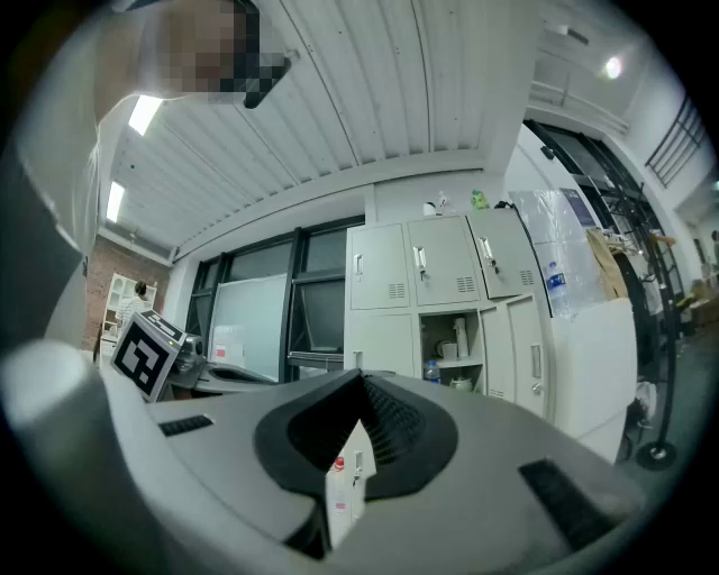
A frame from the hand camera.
Of the pair the lockers at 449,293 and the spot at 301,253, the one farther out is the spot at 301,253.
Seen from the camera, of the spot at 224,226 and the spot at 306,172 the further one is the spot at 224,226.
The distance between the lens and the spot at 455,301 is 2 ft.
The camera sees the spot at 214,318 at a depth of 7 ft.
The distance separating the spot at 224,226 and the spot at 214,318 is roughly 5 ft.
The distance separating the spot at 301,253 and the spot at 493,317 is roughly 6 ft.
The spot at 218,332 appears at a camera distance of 4 ft.
The vector from the spot at 306,172 to the lockers at 449,293 has a length of 6 ft.
